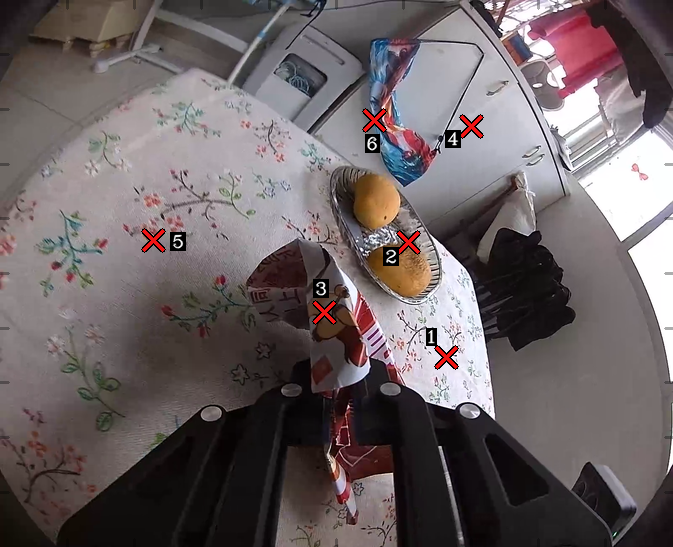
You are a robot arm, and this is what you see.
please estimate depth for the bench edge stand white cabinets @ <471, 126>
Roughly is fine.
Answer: 874 mm
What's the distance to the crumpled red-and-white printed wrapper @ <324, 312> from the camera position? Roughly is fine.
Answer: 84 mm
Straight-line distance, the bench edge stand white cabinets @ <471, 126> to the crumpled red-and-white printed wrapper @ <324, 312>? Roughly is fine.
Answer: 1177 mm
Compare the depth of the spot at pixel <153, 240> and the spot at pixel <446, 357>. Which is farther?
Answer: The spot at pixel <446, 357>
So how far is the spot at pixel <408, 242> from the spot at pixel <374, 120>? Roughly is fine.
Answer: 826 mm
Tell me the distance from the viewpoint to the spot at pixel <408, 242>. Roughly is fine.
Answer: 251 mm
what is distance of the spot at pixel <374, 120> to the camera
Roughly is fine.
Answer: 861 mm
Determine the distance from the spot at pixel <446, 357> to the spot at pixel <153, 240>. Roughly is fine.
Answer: 252 mm
